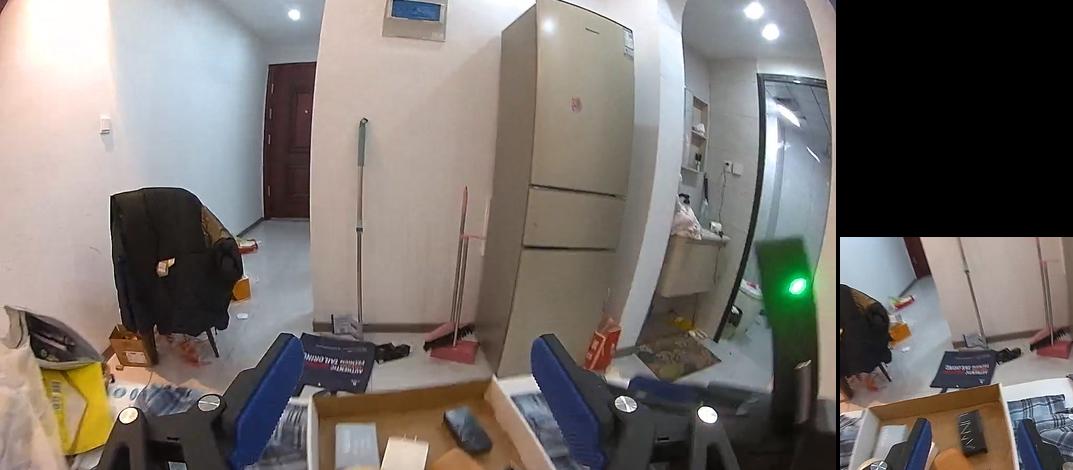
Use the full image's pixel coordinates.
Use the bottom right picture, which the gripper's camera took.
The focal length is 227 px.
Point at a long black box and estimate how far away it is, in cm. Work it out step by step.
Location: (972, 438)
Edge pixels: (959, 436), (983, 431)
Size in the image = sqrt((983 - 959)**2 + (436 - 431)**2) = 25 px
Real size ~ 3.5 cm
Distance from the camera = focal length * real size / size in the image = 227 * 3.5 / 25 = 31.8 cm
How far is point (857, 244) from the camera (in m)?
2.409
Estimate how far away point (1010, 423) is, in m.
0.283
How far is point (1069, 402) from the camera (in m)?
0.337
